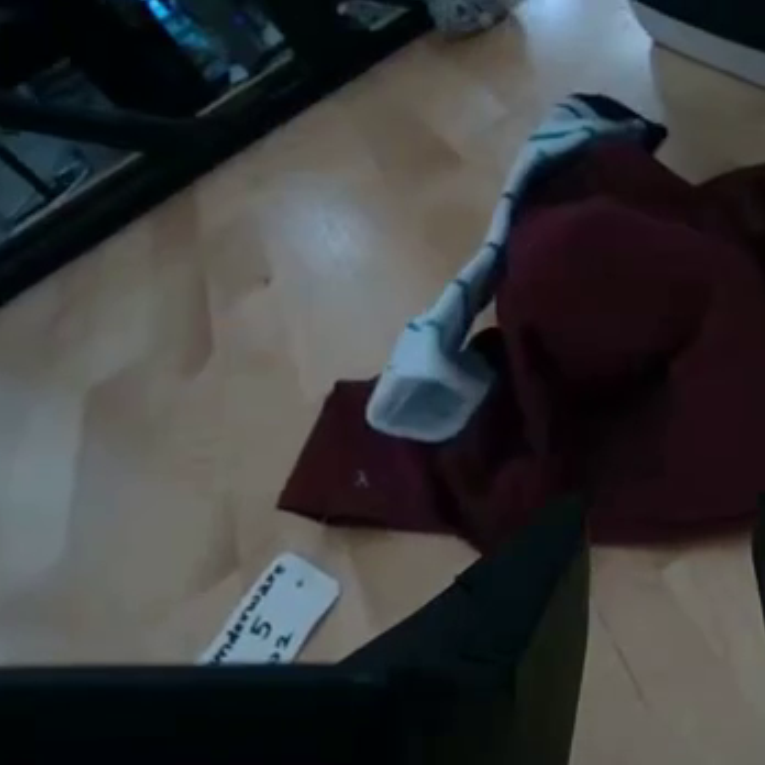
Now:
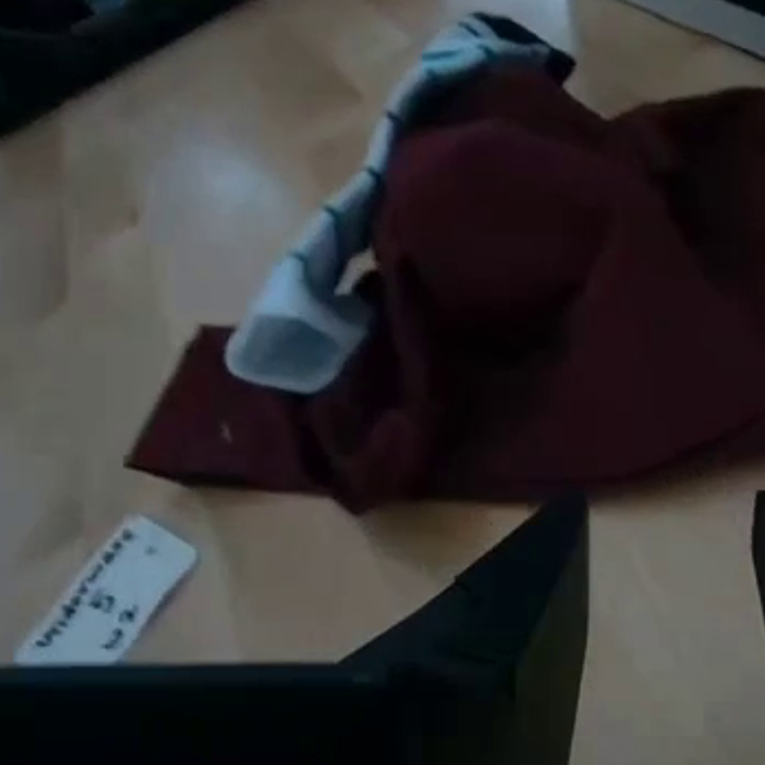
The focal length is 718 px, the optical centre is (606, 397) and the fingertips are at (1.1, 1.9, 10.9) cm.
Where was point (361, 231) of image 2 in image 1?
[482, 296]
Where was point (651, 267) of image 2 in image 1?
[748, 328]
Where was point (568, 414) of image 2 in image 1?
[676, 462]
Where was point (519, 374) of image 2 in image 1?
[629, 426]
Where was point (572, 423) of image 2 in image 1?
[681, 470]
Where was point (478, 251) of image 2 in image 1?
[590, 316]
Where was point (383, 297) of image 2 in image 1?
[507, 360]
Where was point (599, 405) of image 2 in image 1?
[705, 454]
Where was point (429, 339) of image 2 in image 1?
[548, 395]
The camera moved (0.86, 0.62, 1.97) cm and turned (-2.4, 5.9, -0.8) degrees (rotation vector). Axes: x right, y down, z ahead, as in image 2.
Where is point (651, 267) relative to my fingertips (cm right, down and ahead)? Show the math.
In image 1: (748, 328)
Lens distortion: small
Without the rotation = (748, 328) rotated by (2.4, -5.9, 0.8) degrees = (674, 300)
Parallax in y = 300 - 267 = 33 px
Pixels from centre = 300 - 397 = -97 px
Depth = (focal length * move down - pixels from centre * move ahead) / parallax = (718 * 0.62 - (-97) * 1.97) / 33 = (445.16 - (-191.09)) / 33 = 636.25 / 33 = 19.3 cm
Right of the camera = (x - centre x) * depth / focal length = (651 - 606) * 19.3 / 718 = 1.2 cm
Down from the camera = (y - centre y) * depth / focal length = (267 - 397) * 19.3 / 718 = -3.5 cm
From the fingertips = (right, down, depth) - fingertips = (1.2, -3.5, 19.3) - (1.1, 1.9, 10.9) = (0.1, -5.4, 8.4) cm
Would closing now pinch that exact spot? no
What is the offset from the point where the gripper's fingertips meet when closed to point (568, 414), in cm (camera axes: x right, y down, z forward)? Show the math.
In image 1: (676, 462)
Lens distortion: small
Without the rotation = (676, 462) rotated by (2.4, -5.9, 0.8) degrees = (601, 432)
Parallax in x = 601 - 568 = 33 px
Pixels from centre = 601 - 606 = -5 px
Depth = (focal length * move right - pixels from centre * move ahead) / parallax = (718 * 0.86 - (-5) * 1.97) / 33 = (617.48 - (-9.85)) / 33 = 627.33 / 33 = 19.0 cm
Right of the camera = (x - centre x) * depth / focal length = (568 - 606) * 19.0 / 718 = -1.0 cm
Down from the camera = (y - centre y) * depth / focal length = (414 - 397) * 19.0 / 718 = 0.4 cm
From the fingertips = (right, down, depth) - fingertips = (-1.0, 0.4, 19.0) - (1.1, 1.9, 10.9) = (-2.1, -1.5, 8.1) cm
Would closing now pinch that exact spot? no
